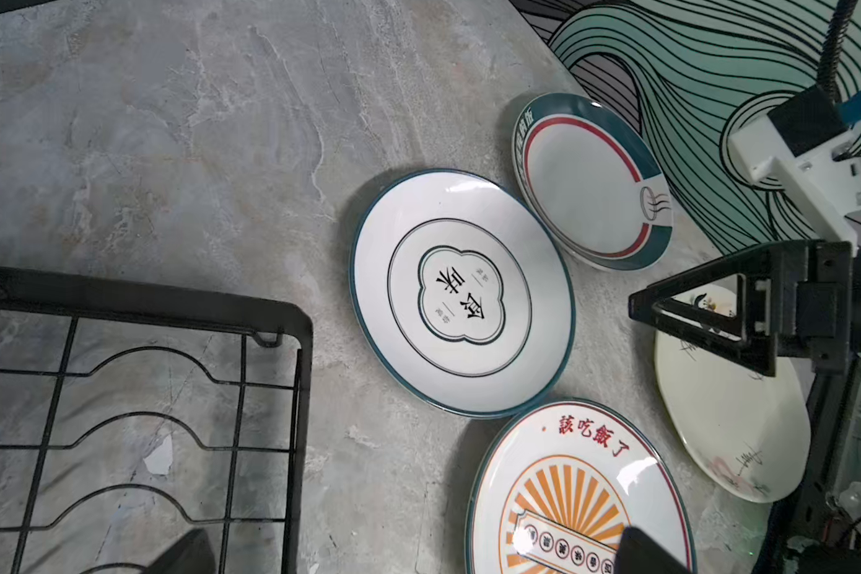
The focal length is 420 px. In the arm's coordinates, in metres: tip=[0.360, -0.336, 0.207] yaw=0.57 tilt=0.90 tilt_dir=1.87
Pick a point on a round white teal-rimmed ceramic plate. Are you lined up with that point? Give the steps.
Round white teal-rimmed ceramic plate: pixel (593, 183)
Spot straight below the gripper: (317, 505)
Offset right in the image ≈ 0.268 m
Offset up in the image ≈ 0.292 m
Image right, in the arm's axes = (cos(yaw), sin(yaw)) = (cos(0.57), sin(0.57)) = (0.842, 0.540)
Image up, in the arm's axes = (-sin(yaw), cos(yaw)) = (-0.540, 0.842)
Move = offset right * image right + offset up * image up = 0.268 * (0.842, 0.540) + 0.292 * (-0.540, 0.842) = (0.068, 0.391) m
Target = tip + move = (0.360, -0.336) + (0.068, 0.391) = (0.428, 0.055) m
Length of the move = sqrt(0.068^2 + 0.391^2) = 0.397 m
Lined up (within 0.02 m)? 0.397 >= 0.02, so no
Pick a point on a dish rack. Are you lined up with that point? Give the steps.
Dish rack: pixel (61, 418)
Spot straight below the gripper: (317, 505)
Offset right in the image ≈ -0.144 m
Offset up in the image ≈ 0.044 m
Image right, in the arm's axes = (cos(yaw), sin(yaw)) = (cos(0.57), sin(0.57)) = (0.842, 0.540)
Image up, in the arm's axes = (-sin(yaw), cos(yaw)) = (-0.540, 0.842)
Move = offset right * image right + offset up * image up = -0.144 * (0.842, 0.540) + 0.044 * (-0.540, 0.842) = (-0.145, -0.041) m
Target = tip + move = (0.360, -0.336) + (-0.145, -0.041) = (0.215, -0.377) m
Length of the move = sqrt((-0.145)^2 + (-0.041)^2) = 0.151 m
Lined up (within 0.02 m)? 0.151 >= 0.02, so no
